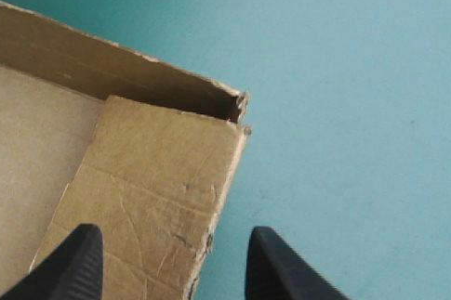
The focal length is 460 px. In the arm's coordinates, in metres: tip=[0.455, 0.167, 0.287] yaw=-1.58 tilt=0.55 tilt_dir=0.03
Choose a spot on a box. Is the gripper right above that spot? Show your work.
Box: pixel (25, 128)
Where the gripper would land: (177, 244)
Gap right in the image: about -0.108 m
Gap up in the image: about 0.074 m
Image right, in the arm's axes = (cos(yaw), sin(yaw)) = (cos(-1.58), sin(-1.58)) = (-0.009, -1.000)
Image up, in the arm's axes = (-sin(yaw), cos(yaw)) = (1.000, -0.009)
Move = gap right * image right + gap up * image up = -0.108 * (-0.009, -1.000) + 0.074 * (1.000, -0.009) = (0.075, 0.107) m
Target = tip + move = (0.455, 0.167) + (0.075, 0.107) = (0.530, 0.274) m
Length of the move = sqrt(0.075^2 + 0.107^2) = 0.131 m
Lined up (within 0.02 m)? 0.131 >= 0.02, so no
